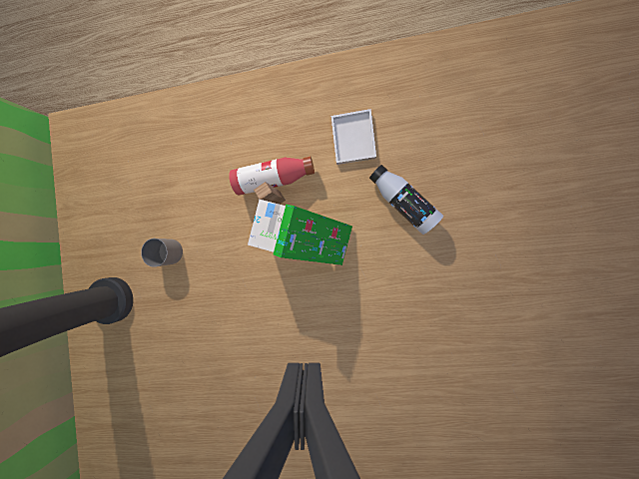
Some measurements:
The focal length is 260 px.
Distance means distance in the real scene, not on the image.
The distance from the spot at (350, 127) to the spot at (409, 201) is 171 mm.
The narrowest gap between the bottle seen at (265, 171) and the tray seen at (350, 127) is 40 mm.
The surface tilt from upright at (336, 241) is 32 deg.
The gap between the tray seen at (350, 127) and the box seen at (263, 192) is 112 mm.
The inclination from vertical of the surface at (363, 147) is 90 deg.
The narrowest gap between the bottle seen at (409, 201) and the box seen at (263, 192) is 152 mm.
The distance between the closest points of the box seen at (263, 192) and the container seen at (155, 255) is 198 mm.
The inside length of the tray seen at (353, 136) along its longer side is 77 mm.
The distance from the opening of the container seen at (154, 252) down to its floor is 42 mm.
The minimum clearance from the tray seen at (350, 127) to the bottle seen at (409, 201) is 21 mm.
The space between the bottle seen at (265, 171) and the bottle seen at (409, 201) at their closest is 94 mm.
